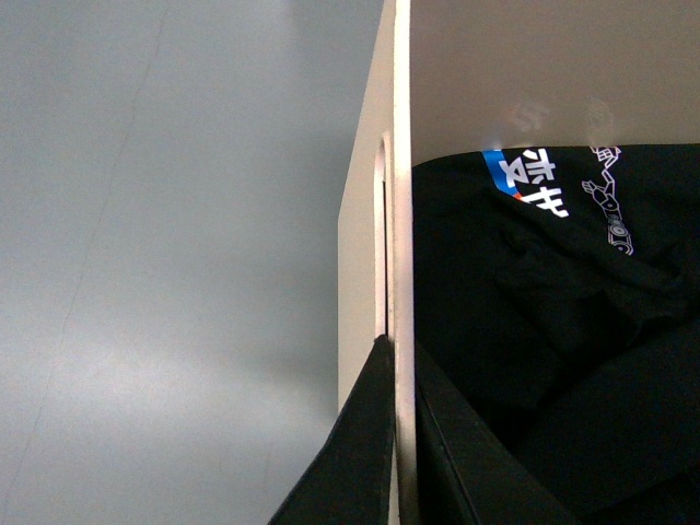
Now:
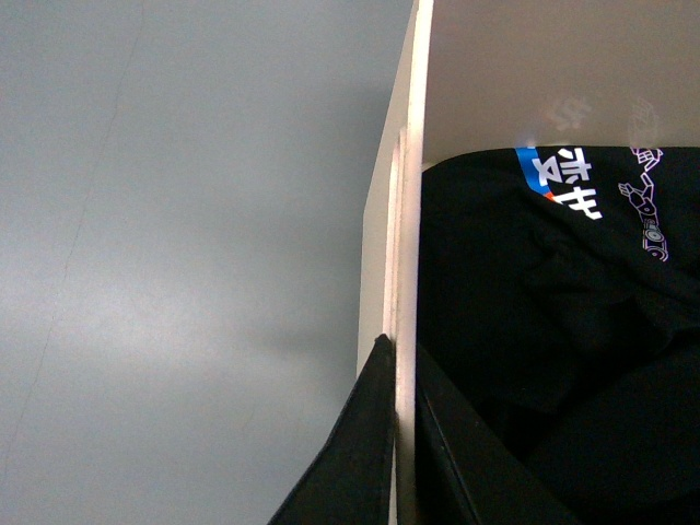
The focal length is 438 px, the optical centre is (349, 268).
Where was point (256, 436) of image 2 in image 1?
[216, 466]
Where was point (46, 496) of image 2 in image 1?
out of view
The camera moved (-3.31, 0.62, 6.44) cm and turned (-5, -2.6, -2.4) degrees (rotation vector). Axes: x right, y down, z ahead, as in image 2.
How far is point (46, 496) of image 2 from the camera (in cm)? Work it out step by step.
Same point in image 1: out of view, so can't triangulate
Depth by eye ≈ 30.9 cm
